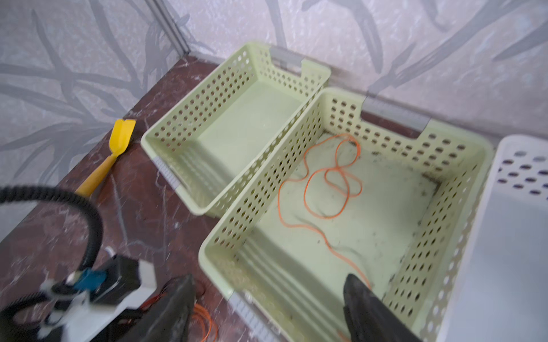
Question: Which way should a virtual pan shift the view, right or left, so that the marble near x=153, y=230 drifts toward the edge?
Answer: right

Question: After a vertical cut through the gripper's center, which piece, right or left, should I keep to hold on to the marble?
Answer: left

